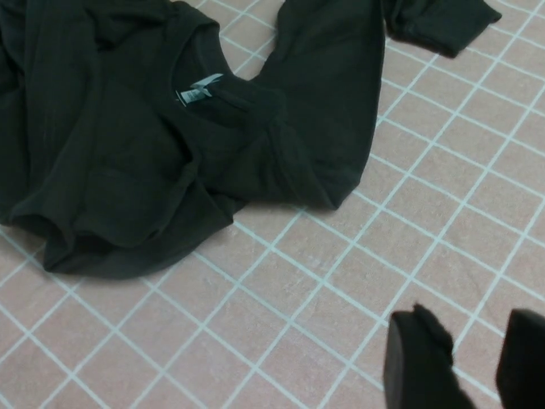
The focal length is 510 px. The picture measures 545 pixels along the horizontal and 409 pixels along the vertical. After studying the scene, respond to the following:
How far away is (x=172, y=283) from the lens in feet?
1.263

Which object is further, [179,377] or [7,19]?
[7,19]

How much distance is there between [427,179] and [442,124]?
0.198 feet

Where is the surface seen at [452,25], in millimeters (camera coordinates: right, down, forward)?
(172, -171, 500)

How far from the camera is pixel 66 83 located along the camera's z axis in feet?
1.436

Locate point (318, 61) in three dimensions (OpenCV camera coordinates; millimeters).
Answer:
(43, -136, 492)

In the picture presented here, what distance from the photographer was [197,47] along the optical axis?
514 millimetres

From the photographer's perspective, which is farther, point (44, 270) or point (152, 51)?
point (152, 51)

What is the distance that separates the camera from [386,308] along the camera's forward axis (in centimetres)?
36.2

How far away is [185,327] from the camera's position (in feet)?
1.199

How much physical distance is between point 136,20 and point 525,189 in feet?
1.301

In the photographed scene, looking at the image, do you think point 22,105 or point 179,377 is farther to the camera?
point 22,105

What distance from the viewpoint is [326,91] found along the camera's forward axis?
472mm

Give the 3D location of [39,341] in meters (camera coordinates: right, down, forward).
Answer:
(-0.167, 0.098, 0.368)

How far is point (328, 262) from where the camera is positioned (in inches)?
15.12

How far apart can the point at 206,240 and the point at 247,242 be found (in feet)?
0.106

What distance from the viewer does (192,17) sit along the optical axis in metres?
0.518

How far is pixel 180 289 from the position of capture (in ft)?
1.252

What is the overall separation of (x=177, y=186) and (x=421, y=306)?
0.203 meters

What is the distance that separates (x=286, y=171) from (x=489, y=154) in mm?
167

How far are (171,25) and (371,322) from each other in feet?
1.163
